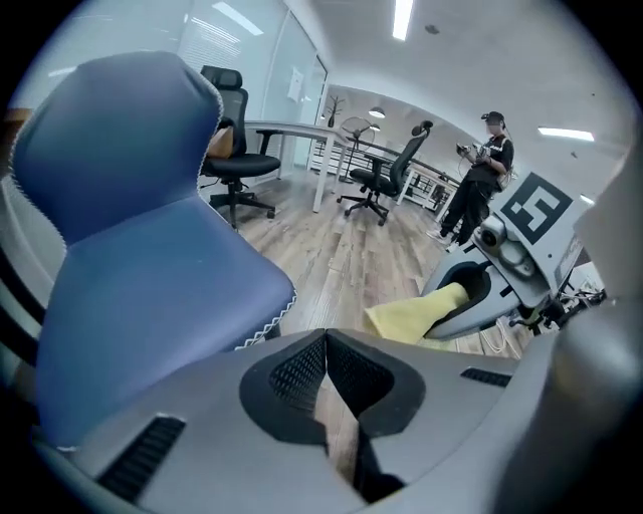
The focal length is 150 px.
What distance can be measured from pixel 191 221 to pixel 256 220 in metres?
0.926

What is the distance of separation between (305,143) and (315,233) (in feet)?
8.632

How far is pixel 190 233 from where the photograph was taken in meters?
0.203

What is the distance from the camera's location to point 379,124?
302.7cm

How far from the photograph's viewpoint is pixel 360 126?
251.8cm

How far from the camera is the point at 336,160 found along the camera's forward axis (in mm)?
3049

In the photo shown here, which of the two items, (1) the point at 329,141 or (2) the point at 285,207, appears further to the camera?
(2) the point at 285,207

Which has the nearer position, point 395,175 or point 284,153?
point 395,175

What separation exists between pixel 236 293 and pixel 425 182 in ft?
14.383

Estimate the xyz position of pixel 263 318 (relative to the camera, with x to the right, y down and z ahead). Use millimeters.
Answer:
(-58, 61, 136)

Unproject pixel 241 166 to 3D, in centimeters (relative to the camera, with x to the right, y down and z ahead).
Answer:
(-43.6, -48.4, 69.0)

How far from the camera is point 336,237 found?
112.4 cm

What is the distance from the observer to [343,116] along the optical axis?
2.510 metres

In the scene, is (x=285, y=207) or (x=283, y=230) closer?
(x=283, y=230)

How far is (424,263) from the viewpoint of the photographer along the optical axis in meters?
1.132

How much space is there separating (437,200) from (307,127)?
3.564 metres

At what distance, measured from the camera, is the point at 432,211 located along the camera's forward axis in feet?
10.231
